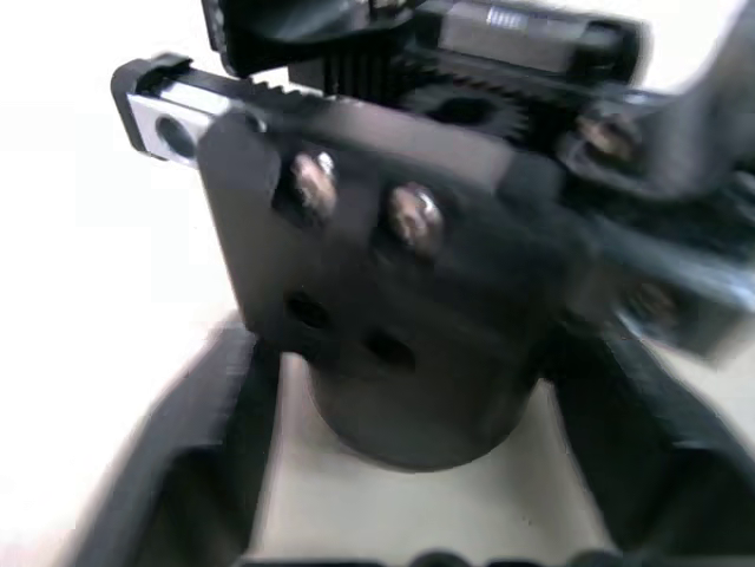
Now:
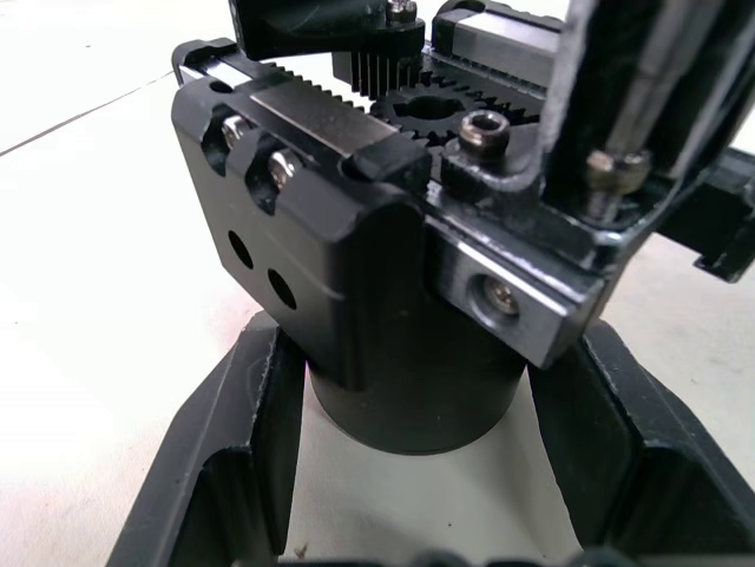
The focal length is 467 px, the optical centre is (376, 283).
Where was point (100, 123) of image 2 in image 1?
out of view
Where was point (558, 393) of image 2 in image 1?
on the gripper
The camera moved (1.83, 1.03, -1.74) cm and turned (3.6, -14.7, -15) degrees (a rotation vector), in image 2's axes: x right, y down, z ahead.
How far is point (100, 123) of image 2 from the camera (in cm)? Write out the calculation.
In image 1: out of view, so can't triangulate
Estimated depth ≈ 18.4 cm
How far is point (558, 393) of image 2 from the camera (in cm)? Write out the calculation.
In image 1: it moves with the camera, so can't triangulate
Estimated depth ≈ 7.4 cm
